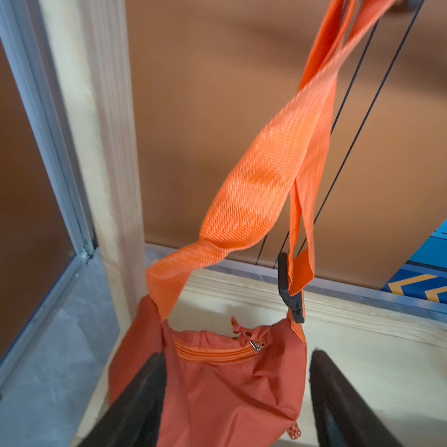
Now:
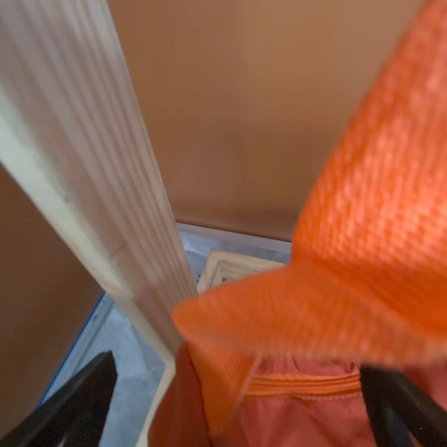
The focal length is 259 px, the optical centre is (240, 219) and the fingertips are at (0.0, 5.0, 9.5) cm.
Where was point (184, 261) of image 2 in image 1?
[145, 257]
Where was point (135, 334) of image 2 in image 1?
[81, 328]
